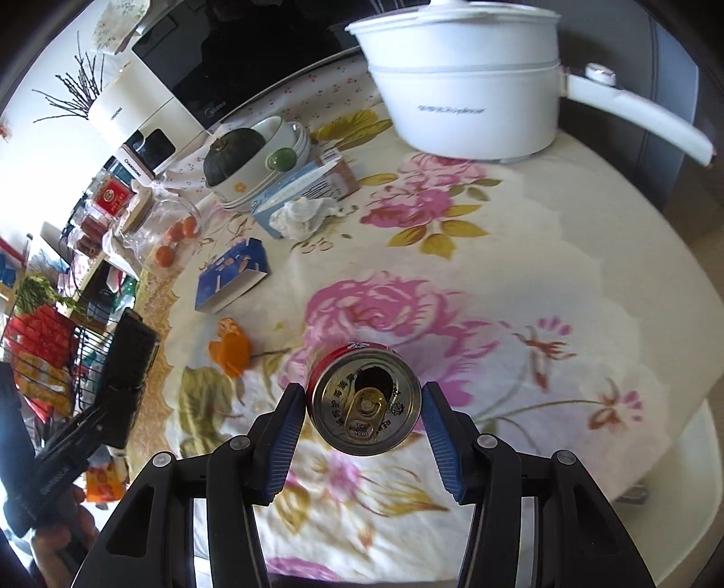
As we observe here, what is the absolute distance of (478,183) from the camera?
243mm

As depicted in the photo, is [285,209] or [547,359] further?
[285,209]

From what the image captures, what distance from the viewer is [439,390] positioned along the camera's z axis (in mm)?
107

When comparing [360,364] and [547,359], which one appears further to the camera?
[547,359]

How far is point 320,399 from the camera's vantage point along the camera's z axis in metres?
0.109

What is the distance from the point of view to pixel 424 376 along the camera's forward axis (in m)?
0.188

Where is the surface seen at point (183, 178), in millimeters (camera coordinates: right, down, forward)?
(-361, -278, 420)

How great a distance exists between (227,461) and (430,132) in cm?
30.8

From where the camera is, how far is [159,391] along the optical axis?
0.297 meters

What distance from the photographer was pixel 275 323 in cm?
26.4

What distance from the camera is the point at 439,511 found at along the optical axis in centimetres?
14.5

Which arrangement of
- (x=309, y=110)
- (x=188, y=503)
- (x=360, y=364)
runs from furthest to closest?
(x=309, y=110) > (x=360, y=364) > (x=188, y=503)

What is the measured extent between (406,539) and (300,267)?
25.9cm

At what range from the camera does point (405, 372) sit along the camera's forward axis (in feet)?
0.380

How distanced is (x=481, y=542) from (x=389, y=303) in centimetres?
19.2

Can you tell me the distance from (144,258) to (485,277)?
52.4 cm

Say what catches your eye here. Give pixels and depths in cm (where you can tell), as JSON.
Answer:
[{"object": "long handle", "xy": [640, 110]}, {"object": "opened red drink can", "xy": [364, 402], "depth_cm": 11.2}, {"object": "blue box", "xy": [233, 273], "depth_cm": 28.3}, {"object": "crumpled tissue", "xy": [300, 217], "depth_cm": 25.5}, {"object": "glass jar", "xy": [158, 217]}, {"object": "flowered tablecloth", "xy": [520, 253], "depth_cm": 19.8}]

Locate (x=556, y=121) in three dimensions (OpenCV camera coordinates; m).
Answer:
(0.218, -0.224, 0.199)
